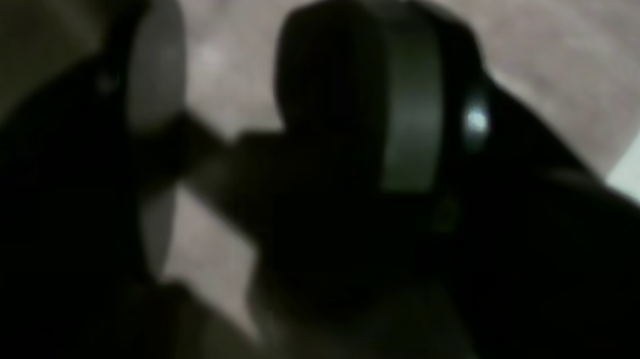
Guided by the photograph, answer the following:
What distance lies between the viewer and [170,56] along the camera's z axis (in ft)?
0.352

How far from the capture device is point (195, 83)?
0.117 meters

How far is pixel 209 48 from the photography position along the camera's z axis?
0.117 meters

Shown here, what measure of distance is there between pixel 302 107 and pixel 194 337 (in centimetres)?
4.6

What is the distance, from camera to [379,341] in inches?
4.98

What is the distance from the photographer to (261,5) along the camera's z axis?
0.385 feet

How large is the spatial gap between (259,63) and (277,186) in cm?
2.3

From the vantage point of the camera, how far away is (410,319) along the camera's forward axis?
126 mm

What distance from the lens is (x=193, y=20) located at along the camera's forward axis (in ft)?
0.381

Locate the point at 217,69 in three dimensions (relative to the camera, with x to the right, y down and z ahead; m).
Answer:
(-0.019, -0.020, 0.117)

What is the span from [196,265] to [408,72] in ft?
0.183

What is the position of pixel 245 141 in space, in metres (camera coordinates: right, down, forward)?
(-0.014, -0.007, 0.119)

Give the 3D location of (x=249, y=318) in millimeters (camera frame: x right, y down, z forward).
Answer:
(-13, 25, 124)

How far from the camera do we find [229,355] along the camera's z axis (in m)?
0.124

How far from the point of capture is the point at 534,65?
0.125 meters

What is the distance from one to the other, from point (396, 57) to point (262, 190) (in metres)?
0.042
